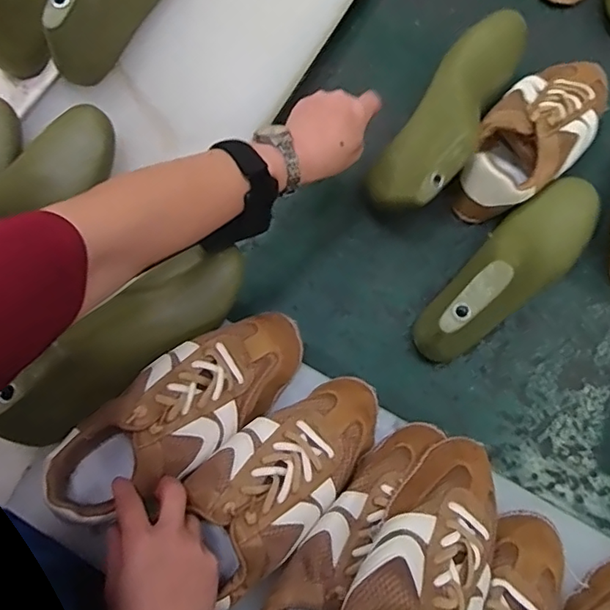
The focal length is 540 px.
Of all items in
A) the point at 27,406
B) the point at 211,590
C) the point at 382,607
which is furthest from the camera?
the point at 27,406

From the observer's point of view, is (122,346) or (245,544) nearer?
(245,544)

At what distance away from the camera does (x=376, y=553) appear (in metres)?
0.373

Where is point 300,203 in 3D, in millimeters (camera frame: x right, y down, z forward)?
(-5, -115, 607)

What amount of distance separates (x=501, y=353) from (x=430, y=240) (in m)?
0.143

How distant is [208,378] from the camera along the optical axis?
45.6 centimetres

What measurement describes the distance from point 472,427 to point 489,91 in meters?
0.355

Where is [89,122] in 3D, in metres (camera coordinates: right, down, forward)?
(-0.218, -0.185, 0.541)

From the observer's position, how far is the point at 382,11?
672 millimetres

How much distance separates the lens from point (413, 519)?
38.6 centimetres

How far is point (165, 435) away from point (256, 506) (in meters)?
0.093

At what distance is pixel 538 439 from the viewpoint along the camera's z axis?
0.534 metres

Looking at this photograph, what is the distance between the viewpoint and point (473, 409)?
0.545 meters

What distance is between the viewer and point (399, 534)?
0.379 metres

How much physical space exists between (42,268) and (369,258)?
1.187 ft

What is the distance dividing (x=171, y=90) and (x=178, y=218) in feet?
0.986

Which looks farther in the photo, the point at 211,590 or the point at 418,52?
the point at 418,52

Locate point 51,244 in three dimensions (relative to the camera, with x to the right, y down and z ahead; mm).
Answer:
(-151, -36, 319)

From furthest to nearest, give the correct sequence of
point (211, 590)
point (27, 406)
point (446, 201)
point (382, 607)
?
point (446, 201)
point (27, 406)
point (211, 590)
point (382, 607)

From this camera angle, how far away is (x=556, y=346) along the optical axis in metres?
0.567

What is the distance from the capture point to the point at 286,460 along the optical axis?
0.434 meters

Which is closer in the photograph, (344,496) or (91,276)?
(91,276)

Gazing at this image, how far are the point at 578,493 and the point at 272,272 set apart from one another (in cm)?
37.8
